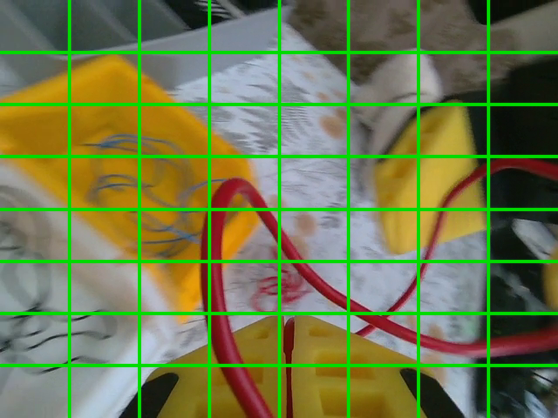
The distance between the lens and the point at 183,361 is 68 millimeters.
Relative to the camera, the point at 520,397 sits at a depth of 398 millimeters.
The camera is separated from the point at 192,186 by 316 millimeters.
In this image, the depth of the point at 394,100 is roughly 461 millimeters.
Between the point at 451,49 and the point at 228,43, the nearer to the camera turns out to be the point at 228,43.
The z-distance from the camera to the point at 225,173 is 287 millimeters.
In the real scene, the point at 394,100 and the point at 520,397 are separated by 398 millimeters, point to point.
